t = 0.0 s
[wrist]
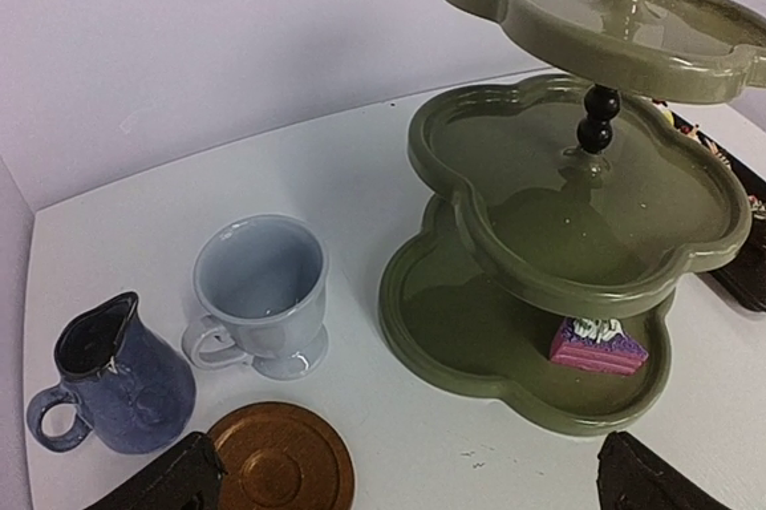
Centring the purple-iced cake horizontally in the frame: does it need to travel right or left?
left

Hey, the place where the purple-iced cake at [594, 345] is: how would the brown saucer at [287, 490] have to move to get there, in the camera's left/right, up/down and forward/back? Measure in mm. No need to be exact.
right 213, up 81, forward 58

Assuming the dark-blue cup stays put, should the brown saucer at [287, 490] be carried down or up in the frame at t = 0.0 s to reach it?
up

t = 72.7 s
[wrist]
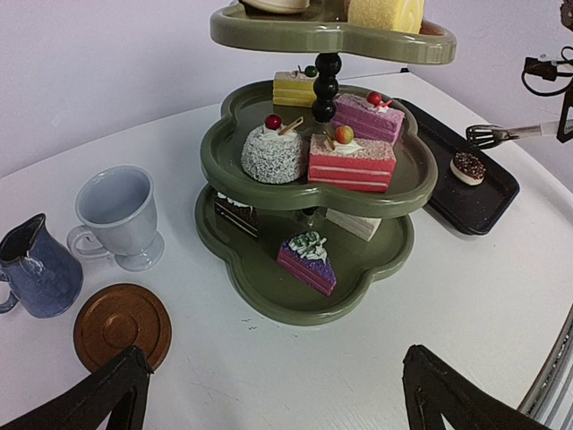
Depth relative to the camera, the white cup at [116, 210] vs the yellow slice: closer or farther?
farther

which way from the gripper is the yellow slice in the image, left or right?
right

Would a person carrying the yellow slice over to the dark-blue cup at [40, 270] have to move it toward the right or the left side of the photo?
left

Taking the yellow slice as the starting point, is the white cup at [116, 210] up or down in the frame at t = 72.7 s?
down

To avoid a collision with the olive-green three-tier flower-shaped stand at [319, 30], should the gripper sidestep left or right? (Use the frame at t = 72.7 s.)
left

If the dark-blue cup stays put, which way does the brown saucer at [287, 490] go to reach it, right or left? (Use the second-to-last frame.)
left

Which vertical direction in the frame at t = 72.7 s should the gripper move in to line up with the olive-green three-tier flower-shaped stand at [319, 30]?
up

